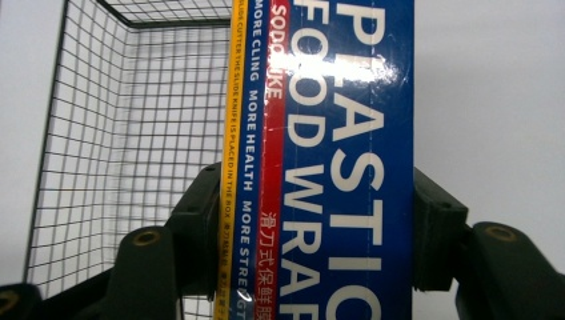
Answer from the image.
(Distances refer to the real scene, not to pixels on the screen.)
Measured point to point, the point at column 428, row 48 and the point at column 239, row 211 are 24.8 cm apart.
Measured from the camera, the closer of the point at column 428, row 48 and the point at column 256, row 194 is the point at column 256, row 194.
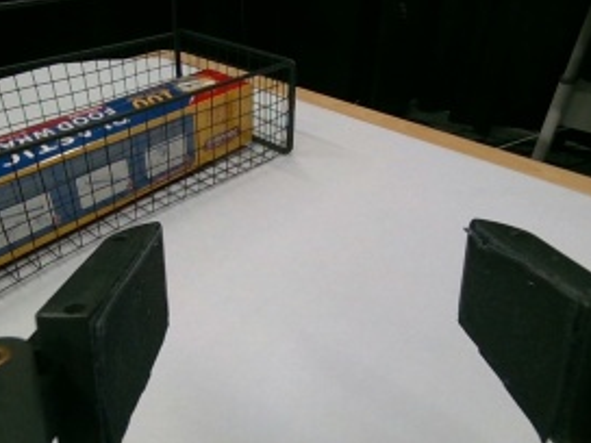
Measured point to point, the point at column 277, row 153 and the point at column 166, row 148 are 10.4 cm apart.
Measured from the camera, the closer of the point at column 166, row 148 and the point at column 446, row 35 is the point at column 166, row 148.
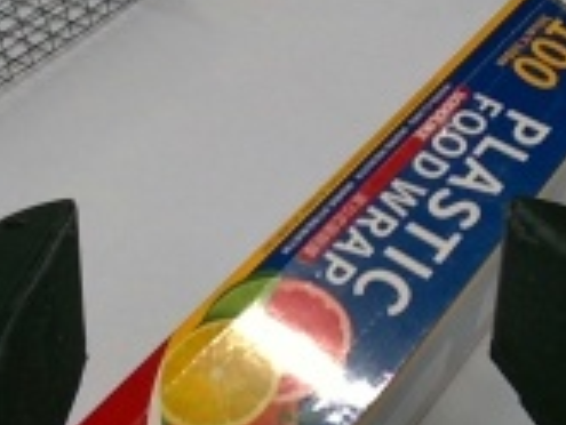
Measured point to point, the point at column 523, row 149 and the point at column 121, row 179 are 15.6 cm apart.
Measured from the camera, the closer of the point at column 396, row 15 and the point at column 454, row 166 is the point at column 454, row 166.
